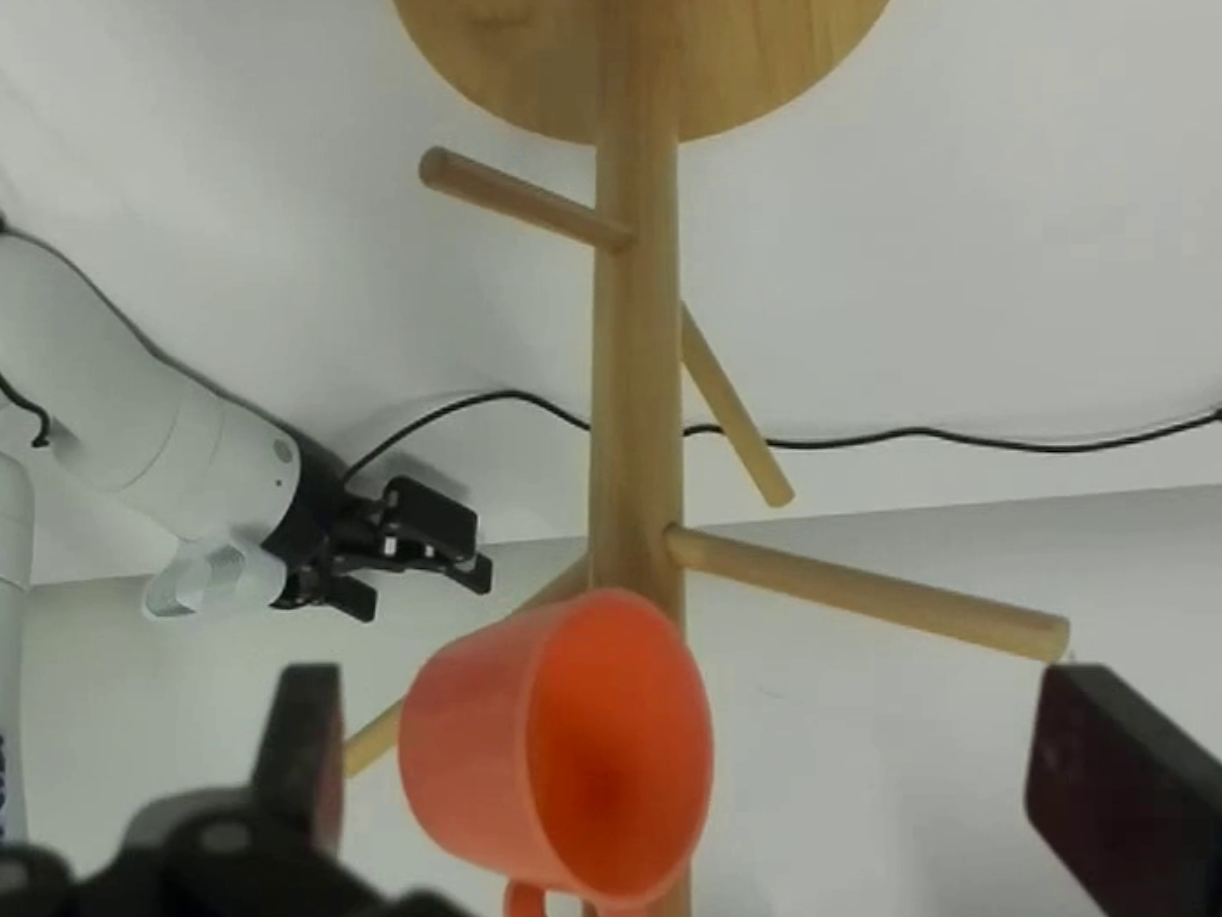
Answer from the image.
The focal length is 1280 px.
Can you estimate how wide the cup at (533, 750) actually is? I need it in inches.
2.4
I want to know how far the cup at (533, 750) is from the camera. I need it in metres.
0.236
